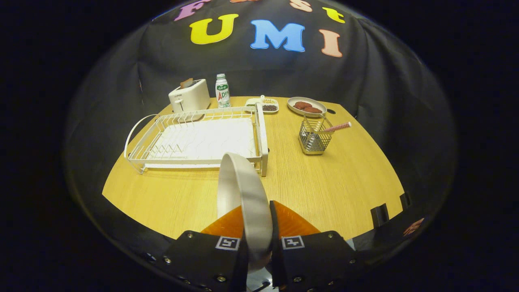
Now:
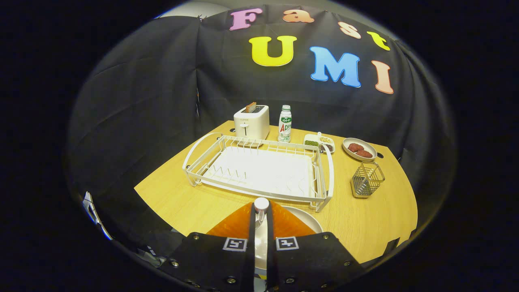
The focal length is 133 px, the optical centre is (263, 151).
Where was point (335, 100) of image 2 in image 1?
[278, 65]
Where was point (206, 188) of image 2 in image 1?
[151, 173]
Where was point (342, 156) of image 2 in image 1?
[288, 115]
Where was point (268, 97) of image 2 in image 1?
[208, 71]
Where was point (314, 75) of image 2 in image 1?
[254, 44]
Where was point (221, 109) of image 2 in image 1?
[163, 94]
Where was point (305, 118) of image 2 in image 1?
[248, 86]
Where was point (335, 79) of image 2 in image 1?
[276, 46]
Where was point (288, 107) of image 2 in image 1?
[222, 75]
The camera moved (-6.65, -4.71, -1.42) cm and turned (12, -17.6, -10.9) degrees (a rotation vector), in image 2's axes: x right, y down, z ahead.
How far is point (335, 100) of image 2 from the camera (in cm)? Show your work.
Same point in image 1: (278, 65)
Lens distortion: too large to triangulate
Estimated depth: about 71.5 cm
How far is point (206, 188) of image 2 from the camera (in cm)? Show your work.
Same point in image 1: (151, 173)
Lens distortion: too large to triangulate
Estimated depth: about 37.0 cm
